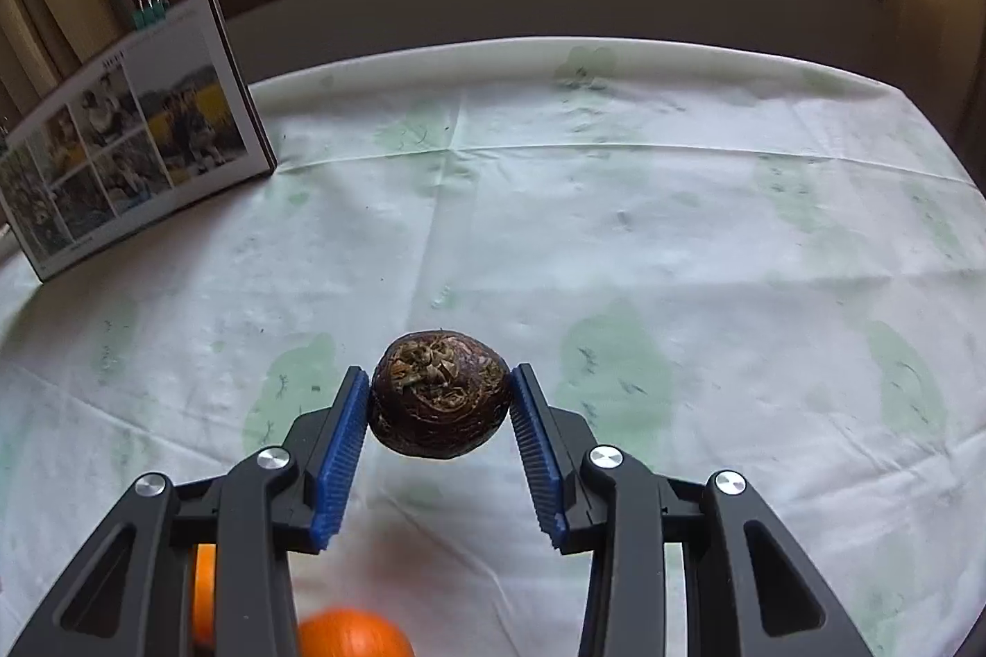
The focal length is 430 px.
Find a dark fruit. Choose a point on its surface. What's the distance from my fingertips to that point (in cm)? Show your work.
Where the fingertips would meet: at (443, 385), depth ≈ 12.9 cm
Dark fruit: at (437, 387), depth ≈ 10.8 cm
Forward = object depth - fingertip depth = 10.8 - 12.9 = -2.1 cm
Right of the fingertips ≈ -0.2 cm
Down from the fingertips ≈ -0.6 cm
Total distance = √(forward² + right² + down²) = √((-2.1)² + (-0.2)² + (-0.6)²) = 2.2 cm
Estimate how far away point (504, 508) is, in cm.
12.1
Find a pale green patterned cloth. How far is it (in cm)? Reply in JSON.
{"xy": [742, 262], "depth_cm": 15.4}
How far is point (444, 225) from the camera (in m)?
0.20
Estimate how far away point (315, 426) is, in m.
0.09
